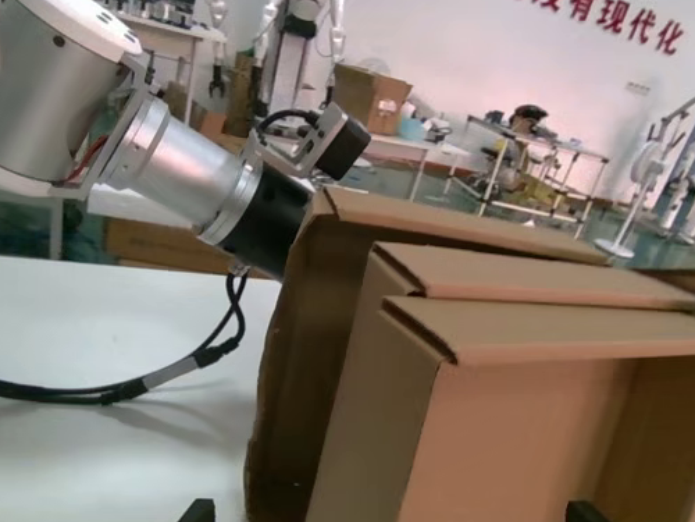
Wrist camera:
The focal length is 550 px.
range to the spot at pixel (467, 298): 0.234 m.
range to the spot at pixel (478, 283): 0.237 m.
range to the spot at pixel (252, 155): 0.396 m.
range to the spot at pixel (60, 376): 0.478 m.
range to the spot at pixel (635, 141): 6.182 m.
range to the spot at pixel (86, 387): 0.473 m.
